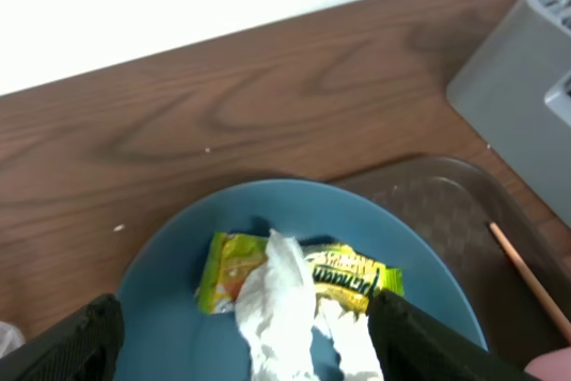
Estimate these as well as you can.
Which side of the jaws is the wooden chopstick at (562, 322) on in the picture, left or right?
right
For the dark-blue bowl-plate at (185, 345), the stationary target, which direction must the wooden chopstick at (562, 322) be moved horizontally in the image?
left
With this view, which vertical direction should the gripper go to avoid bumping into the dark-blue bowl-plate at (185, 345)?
up
